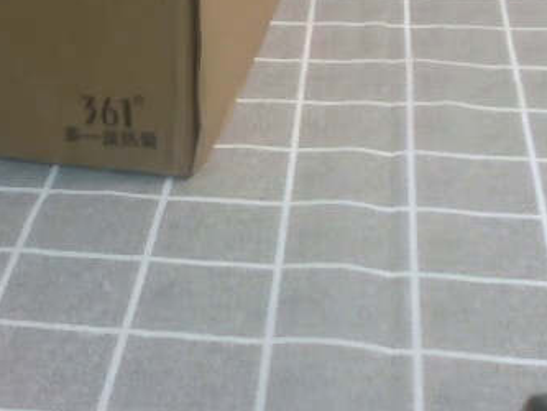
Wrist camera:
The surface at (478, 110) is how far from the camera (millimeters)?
445 millimeters
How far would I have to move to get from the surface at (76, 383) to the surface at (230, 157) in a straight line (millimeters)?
139 millimeters
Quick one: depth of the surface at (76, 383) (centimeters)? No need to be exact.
30 centimeters
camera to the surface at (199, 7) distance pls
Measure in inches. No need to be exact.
14 inches
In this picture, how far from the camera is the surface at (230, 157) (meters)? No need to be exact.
0.41 meters
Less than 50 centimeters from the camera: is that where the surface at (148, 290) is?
yes
